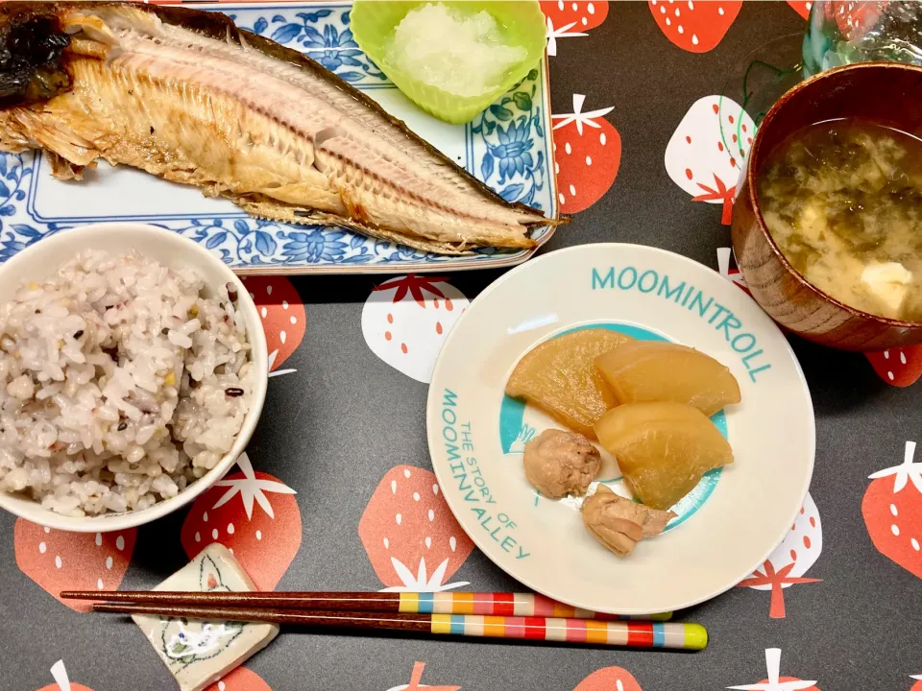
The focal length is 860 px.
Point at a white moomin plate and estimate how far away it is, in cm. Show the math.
Pixel: (505, 425)
Edge pixels: (442, 350), (799, 509)
Apparent span = √((799 − 442)² + (509 − 350)²) = 391 px
Real span ≈ 14.6 cm
Depth = focal length × real span / apparent span = 860 × 14.6 / 391 = 32.1 cm
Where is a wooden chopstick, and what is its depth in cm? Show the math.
Pixel: (448, 622)
Edge pixels: (93, 607), (703, 636)
Apparent span = √((703 − 93)² + (636 − 607)²) = 611 px
Real span ≈ 21.9 cm
Depth = focal length × real span / apparent span = 860 × 21.9 / 611 = 30.8 cm
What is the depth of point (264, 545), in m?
0.33
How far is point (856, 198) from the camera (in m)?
0.33
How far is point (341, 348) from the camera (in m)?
0.35
